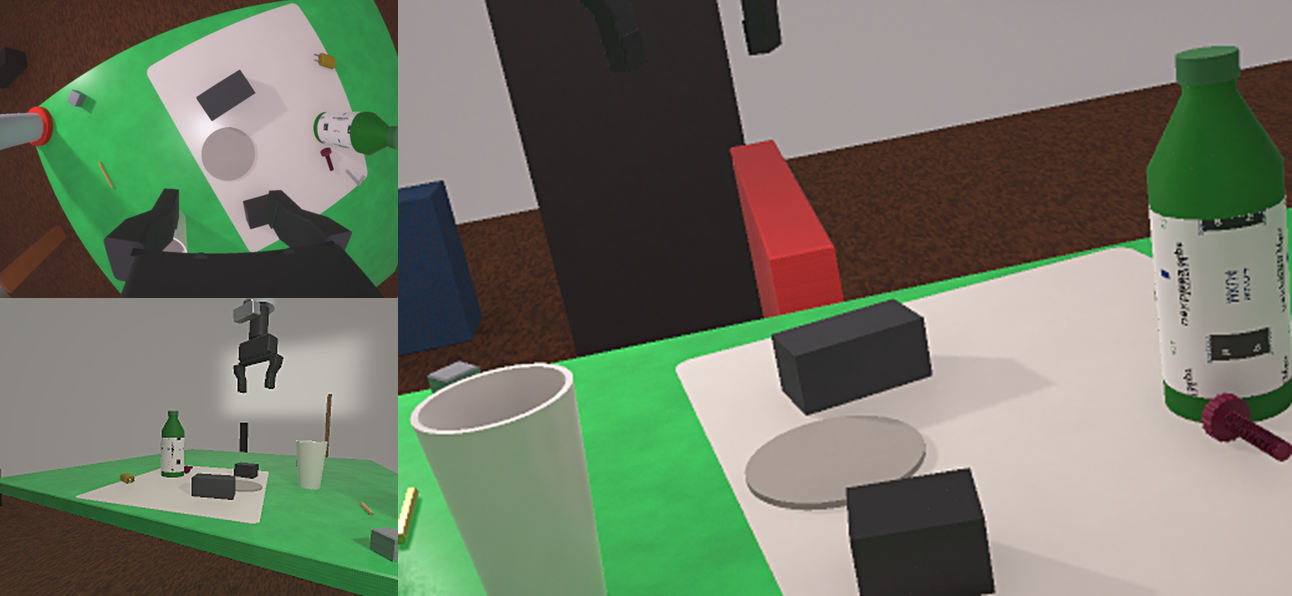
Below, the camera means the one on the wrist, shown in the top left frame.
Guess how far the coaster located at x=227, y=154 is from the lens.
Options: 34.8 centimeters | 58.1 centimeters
34.8 centimeters
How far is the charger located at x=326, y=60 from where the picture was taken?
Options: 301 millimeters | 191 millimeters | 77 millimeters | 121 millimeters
301 millimeters
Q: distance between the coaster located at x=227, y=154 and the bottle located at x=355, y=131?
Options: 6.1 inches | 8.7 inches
8.7 inches
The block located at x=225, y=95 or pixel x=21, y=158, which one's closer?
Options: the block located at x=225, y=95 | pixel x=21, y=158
the block located at x=225, y=95
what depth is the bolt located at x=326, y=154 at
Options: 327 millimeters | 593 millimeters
327 millimeters
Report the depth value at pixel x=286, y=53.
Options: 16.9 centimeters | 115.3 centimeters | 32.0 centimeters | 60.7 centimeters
32.0 centimeters
